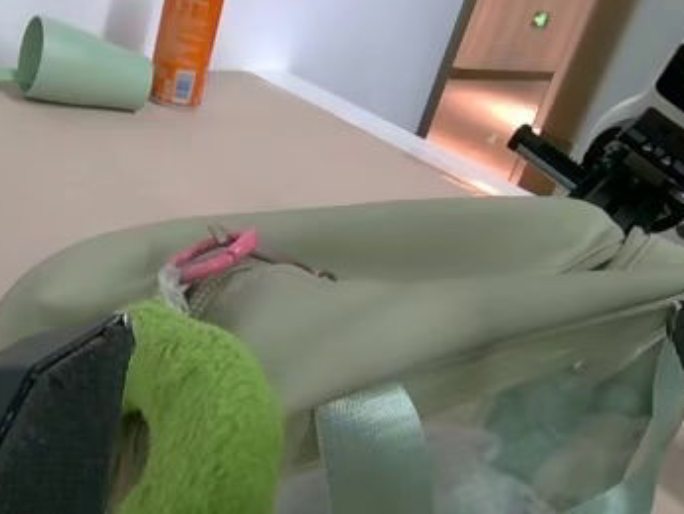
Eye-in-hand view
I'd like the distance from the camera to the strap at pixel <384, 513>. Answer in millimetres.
About 168 mm from the camera.
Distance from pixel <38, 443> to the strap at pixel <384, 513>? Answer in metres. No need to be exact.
It comes to 0.11 m.
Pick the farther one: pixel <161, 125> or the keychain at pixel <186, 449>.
Pixel <161, 125> lies farther out.
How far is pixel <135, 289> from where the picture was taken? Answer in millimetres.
178 mm from the camera.
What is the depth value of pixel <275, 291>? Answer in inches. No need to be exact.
Estimated at 7 in.
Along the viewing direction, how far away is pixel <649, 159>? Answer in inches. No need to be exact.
Approximately 13 in.
